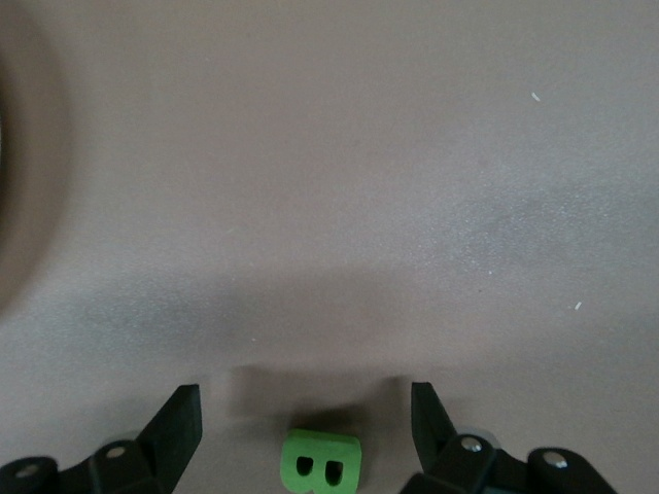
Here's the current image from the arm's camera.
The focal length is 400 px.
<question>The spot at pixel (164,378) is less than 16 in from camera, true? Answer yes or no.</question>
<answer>yes</answer>
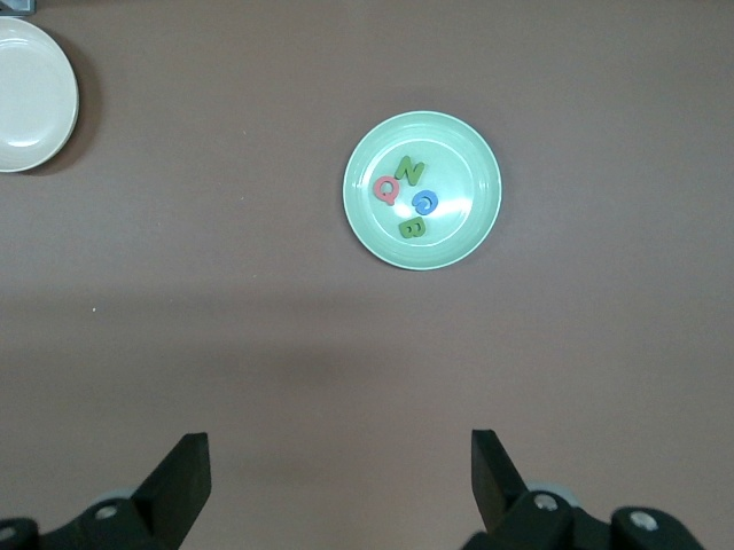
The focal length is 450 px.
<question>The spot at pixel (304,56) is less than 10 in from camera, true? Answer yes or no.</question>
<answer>no</answer>
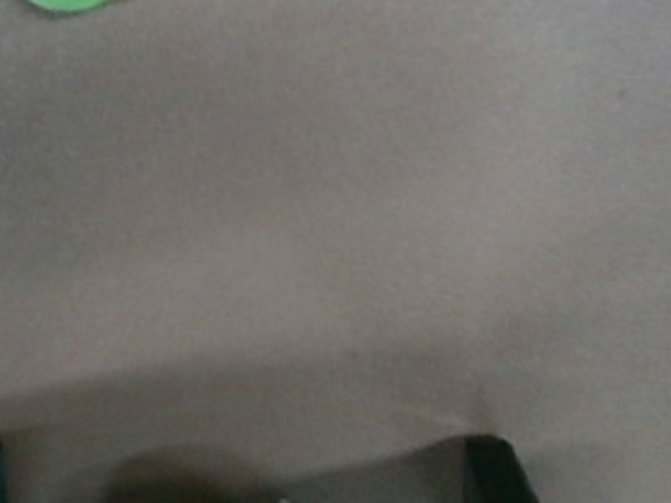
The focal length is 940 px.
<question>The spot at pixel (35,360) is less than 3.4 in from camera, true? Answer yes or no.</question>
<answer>no</answer>
